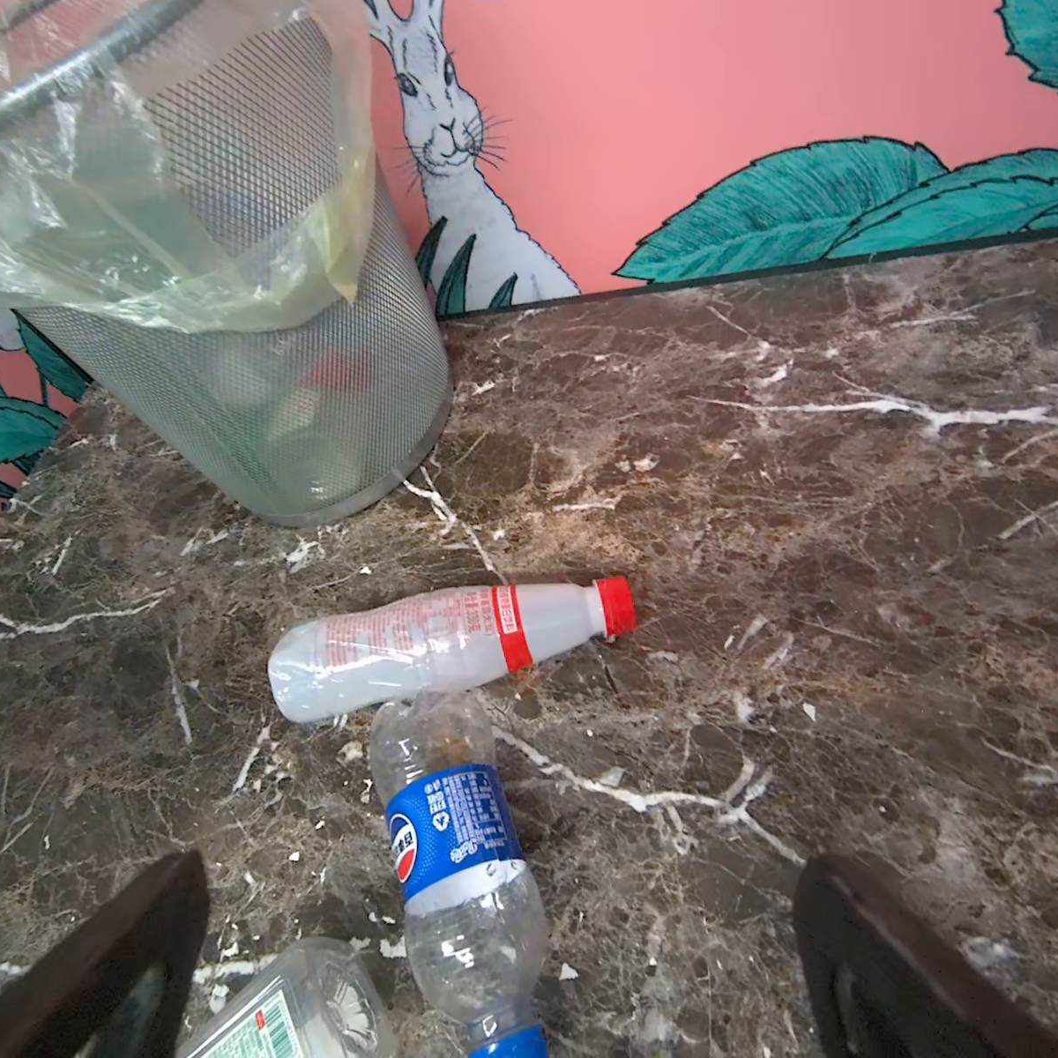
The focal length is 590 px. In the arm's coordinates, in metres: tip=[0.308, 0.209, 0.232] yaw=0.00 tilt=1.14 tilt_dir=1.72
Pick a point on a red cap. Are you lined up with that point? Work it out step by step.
Red cap: at (612, 589)
Where the gripper would land if lowered straight down: (648, 975)
Offset right in the picture ≈ 0.011 m (measured in the arm's xy plane; from this camera angle, the point appears left of the landing spot)
Offset up in the picture ≈ 0.164 m
Picture right, in the arm's axes = (cos(yaw), sin(yaw)) = (cos(0.00), sin(0.00)) = (1.000, 0.000)
Picture up, in the arm's axes = (-sin(yaw), cos(yaw)) = (0.000, 1.000)
Move = offset right * picture right + offset up * picture up = 0.011 * (1.000, 0.000) + 0.164 * (0.000, 1.000) = (0.011, 0.164) m
New position = tip + move = (0.308, 0.209) + (0.011, 0.164) = (0.319, 0.373) m
Length of the move = sqrt(0.011^2 + 0.164^2) = 0.164 m
Lined up (within 0.02 m)? 0.164 >= 0.02, so no
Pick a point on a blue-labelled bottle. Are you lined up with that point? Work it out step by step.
Blue-labelled bottle: at (477, 931)
Where the gripper would land if lowered straight down: (648, 975)
Offset right in the picture ≈ -0.059 m
Offset up in the picture ≈ 0.013 m
Picture right, in the arm's axes = (cos(yaw), sin(yaw)) = (cos(0.00), sin(0.00)) = (1.000, 0.000)
Picture up, in the arm's axes = (-sin(yaw), cos(yaw)) = (0.000, 1.000)
Move = offset right * picture right + offset up * picture up = -0.059 * (1.000, 0.000) + 0.013 * (0.000, 1.000) = (-0.059, 0.013) m
New position = tip + move = (0.308, 0.209) + (-0.059, 0.013) = (0.249, 0.222) m
Length of the move = sqrt((-0.059)^2 + 0.013^2) = 0.060 m
Lined up (within 0.02 m)? 0.060 >= 0.02, so no
